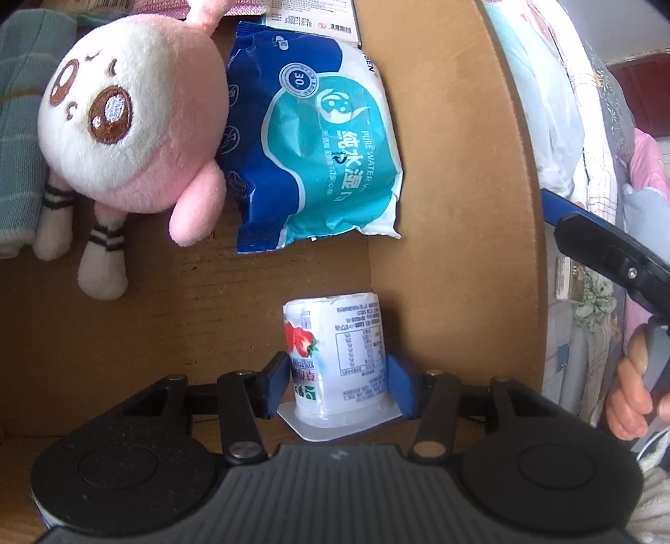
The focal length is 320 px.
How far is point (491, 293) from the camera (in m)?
0.131
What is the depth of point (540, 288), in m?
0.111
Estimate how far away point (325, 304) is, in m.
0.144
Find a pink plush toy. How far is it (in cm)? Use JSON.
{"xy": [134, 108], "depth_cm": 8.1}
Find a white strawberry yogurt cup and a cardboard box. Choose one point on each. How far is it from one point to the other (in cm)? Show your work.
White strawberry yogurt cup: at (336, 355), depth ≈ 14.2 cm
Cardboard box: at (460, 175), depth ≈ 13.6 cm
Gap in the image plane ≈ 10.3 cm
Depth gap = 14.2 − 13.6 = 0.6 cm
Distance = √(gap in the image plane² + depth gap²) = √(10.3² + 0.6²) = 10.3 cm
